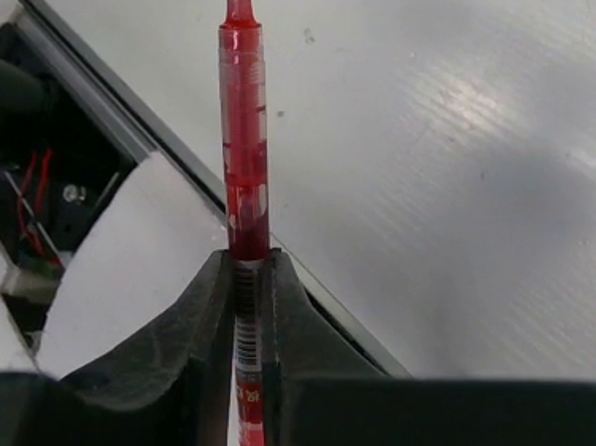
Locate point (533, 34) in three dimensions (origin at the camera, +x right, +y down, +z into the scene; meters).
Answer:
(0.091, -0.073, 0.240)

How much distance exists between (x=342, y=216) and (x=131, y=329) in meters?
0.13

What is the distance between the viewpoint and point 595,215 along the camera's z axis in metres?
0.22

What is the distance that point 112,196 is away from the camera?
0.35m

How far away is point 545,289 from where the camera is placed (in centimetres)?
22.1

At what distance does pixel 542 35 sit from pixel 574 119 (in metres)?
0.04

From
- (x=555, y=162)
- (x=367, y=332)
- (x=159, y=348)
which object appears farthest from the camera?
(x=367, y=332)

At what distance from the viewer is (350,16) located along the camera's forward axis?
11.33 inches

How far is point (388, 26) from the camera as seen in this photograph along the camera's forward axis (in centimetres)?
27.6

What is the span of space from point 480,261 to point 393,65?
0.308ft

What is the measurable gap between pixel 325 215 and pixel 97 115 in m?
0.17

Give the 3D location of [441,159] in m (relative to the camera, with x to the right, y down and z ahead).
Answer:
(0.057, -0.026, 0.251)

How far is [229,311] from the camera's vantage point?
0.345ft

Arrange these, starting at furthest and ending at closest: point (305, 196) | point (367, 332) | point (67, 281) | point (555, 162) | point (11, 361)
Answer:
point (11, 361) > point (67, 281) > point (305, 196) > point (367, 332) > point (555, 162)

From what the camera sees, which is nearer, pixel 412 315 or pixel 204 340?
pixel 204 340

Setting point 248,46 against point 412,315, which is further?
point 412,315

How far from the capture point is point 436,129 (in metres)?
0.25

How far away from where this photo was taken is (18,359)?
1.220 feet

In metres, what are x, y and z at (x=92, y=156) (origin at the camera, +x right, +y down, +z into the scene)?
(-0.121, -0.039, 0.361)

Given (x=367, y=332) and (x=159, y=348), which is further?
(x=367, y=332)

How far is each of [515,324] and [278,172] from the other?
0.409 feet

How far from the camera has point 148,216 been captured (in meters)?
0.33

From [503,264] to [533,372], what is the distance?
3.8cm
